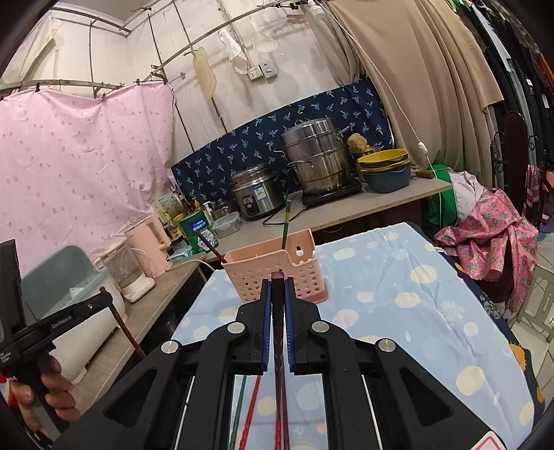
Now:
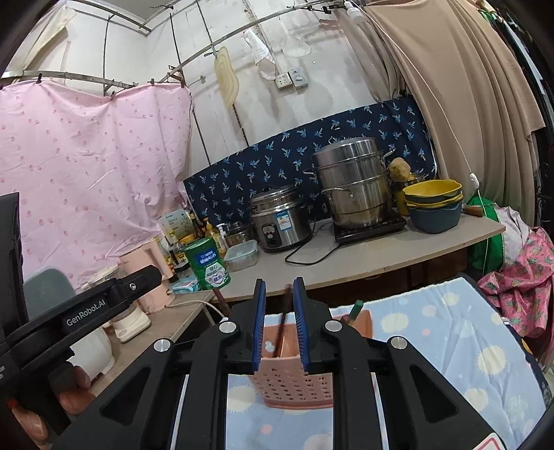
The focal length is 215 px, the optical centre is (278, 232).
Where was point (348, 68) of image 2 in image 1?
[313, 58]
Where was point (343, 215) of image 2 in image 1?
[308, 182]
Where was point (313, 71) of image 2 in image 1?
[281, 62]
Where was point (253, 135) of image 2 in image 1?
[230, 122]
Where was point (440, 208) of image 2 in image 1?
[387, 170]
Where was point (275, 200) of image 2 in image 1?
[252, 175]
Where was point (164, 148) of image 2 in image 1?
[153, 139]
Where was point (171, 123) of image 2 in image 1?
[157, 117]
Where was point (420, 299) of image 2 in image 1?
[366, 238]
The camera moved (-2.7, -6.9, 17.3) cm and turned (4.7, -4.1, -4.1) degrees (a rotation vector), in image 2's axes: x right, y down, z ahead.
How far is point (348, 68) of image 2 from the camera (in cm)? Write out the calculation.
Same point in image 1: (313, 58)
Lens distortion: too large to triangulate
Estimated depth: about 93.3 cm
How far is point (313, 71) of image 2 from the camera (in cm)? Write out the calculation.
Same point in image 1: (281, 62)
Lens distortion: too large to triangulate
Estimated depth: about 98.0 cm
